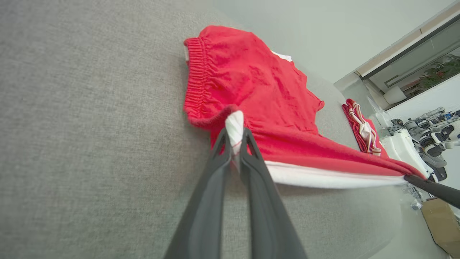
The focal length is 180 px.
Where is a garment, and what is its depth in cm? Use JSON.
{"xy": [243, 80], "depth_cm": 21.2}
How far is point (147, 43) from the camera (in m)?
0.19
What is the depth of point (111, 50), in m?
0.16
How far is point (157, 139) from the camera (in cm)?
14.8
